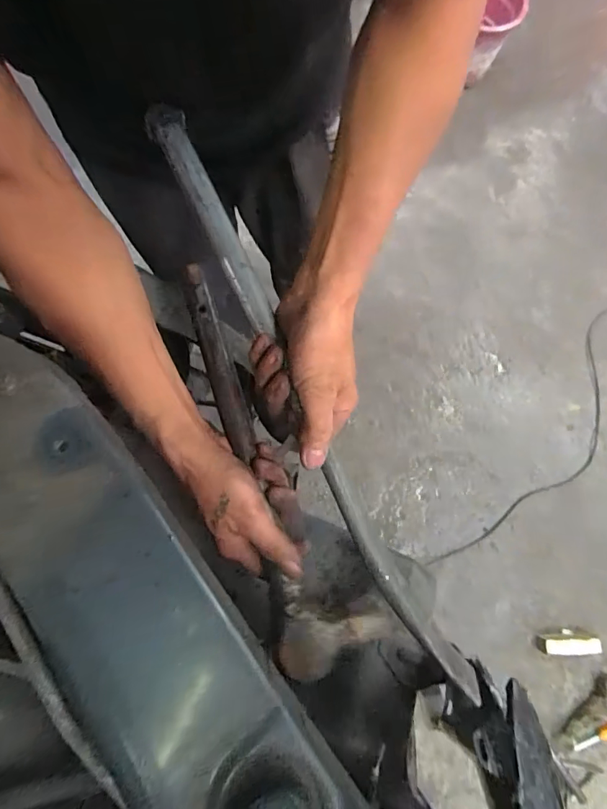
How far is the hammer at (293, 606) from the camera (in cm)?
36.4
